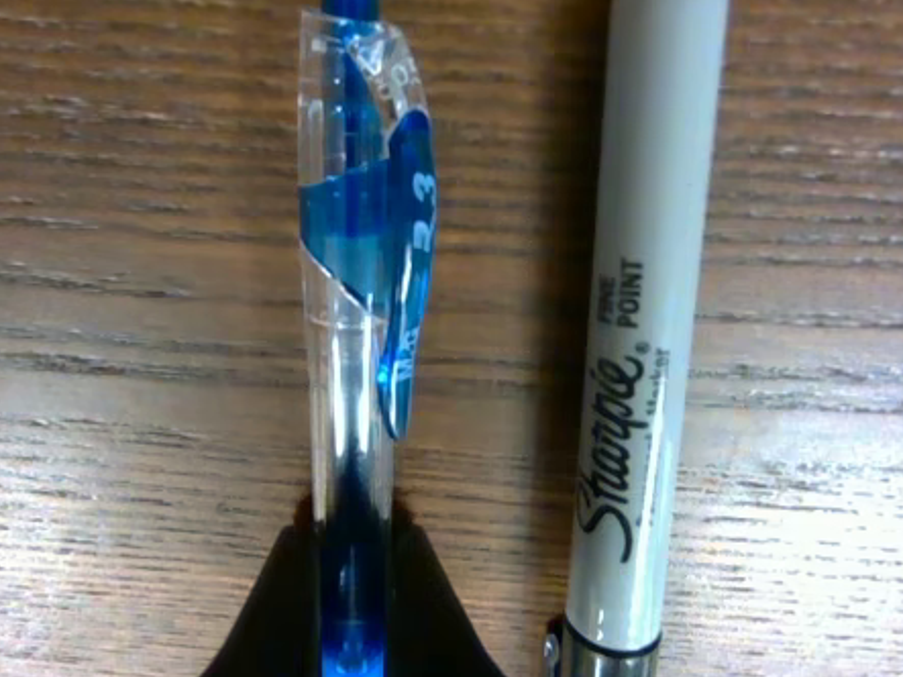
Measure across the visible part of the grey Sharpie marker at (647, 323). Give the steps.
Physical size ≈ 1.1 cm
Opposite edges: (590, 317), (693, 328)
Apparent size = √((693 - 590)² + (328 - 317)²) = 104 px
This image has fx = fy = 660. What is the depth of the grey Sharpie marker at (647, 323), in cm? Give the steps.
Depth = focal length · physical size / apparent size = 660 · 1.1 / 104 = 7.0 cm
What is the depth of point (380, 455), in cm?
8.5
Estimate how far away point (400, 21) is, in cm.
7.3
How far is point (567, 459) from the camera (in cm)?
9.0
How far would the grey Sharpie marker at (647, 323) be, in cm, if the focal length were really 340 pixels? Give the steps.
Depth = focal length · physical size / apparent size = 340 · 1.1 / 104 = 3.6 cm
